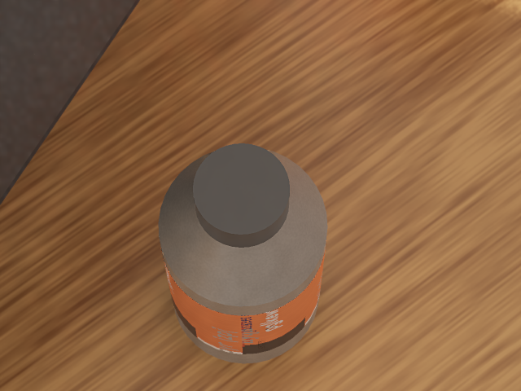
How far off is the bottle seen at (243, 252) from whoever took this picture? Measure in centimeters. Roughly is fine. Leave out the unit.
47
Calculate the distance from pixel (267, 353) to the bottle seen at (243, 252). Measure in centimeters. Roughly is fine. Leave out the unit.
9
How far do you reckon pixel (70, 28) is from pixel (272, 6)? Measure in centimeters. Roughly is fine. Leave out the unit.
12
